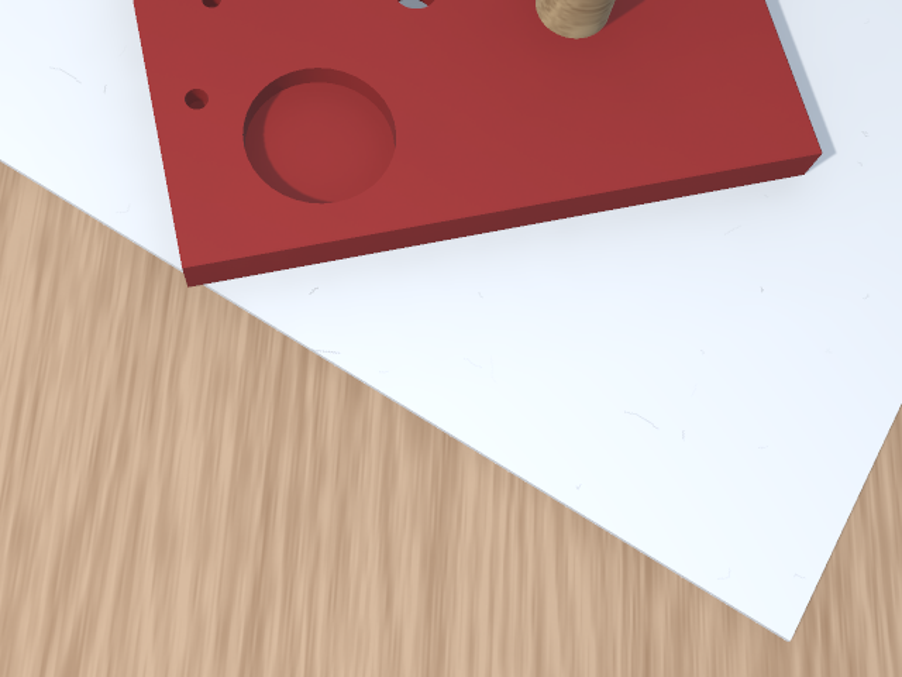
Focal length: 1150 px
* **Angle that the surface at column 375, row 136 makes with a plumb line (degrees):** 90
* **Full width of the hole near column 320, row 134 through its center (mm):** 39
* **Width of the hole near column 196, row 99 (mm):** 6
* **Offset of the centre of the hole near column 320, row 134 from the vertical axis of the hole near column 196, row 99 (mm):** 32
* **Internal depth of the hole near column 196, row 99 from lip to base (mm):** 6
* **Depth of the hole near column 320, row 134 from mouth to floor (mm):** 7
